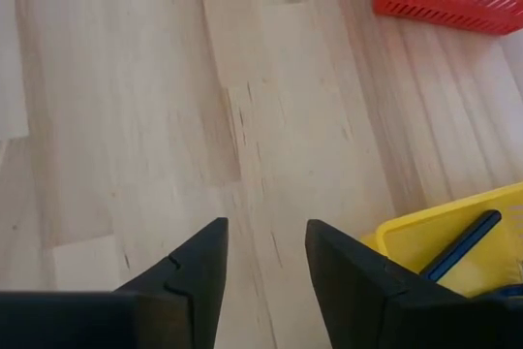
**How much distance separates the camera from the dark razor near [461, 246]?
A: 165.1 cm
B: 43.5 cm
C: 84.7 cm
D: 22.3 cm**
D

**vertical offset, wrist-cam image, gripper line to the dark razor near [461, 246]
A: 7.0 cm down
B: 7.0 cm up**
A

